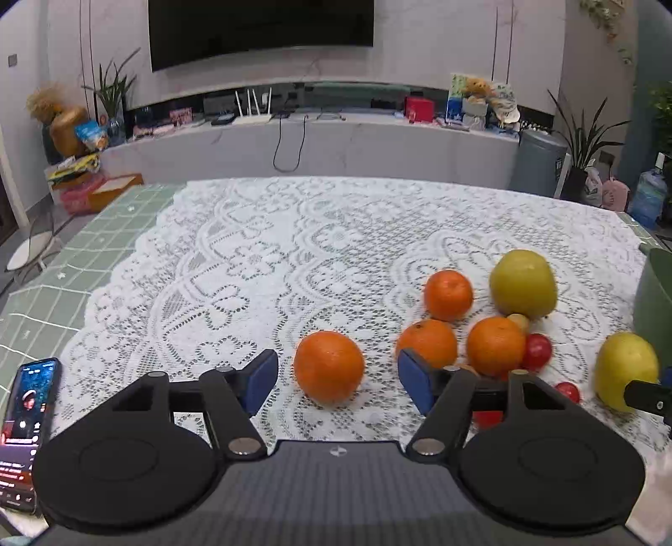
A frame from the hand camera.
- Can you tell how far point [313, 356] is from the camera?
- about 0.192 m
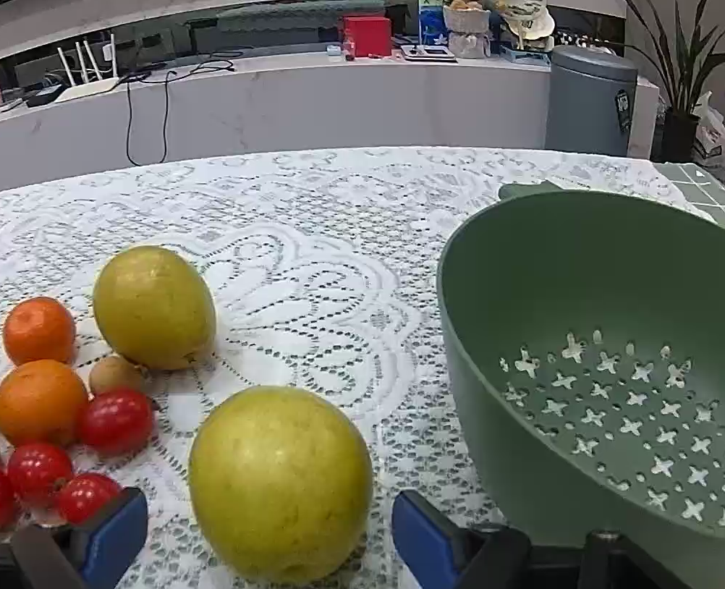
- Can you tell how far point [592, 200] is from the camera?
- about 0.253 m
